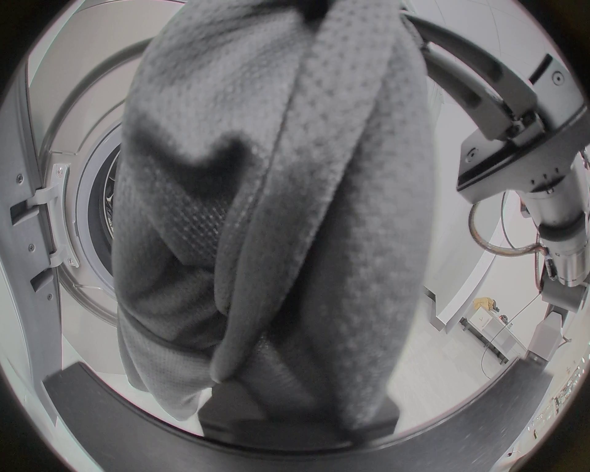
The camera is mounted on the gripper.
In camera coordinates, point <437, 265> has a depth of 1.76 m.
